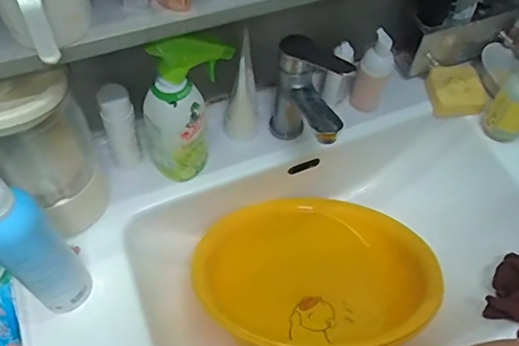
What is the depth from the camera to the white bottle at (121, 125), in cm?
65.6
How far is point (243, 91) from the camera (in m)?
0.671
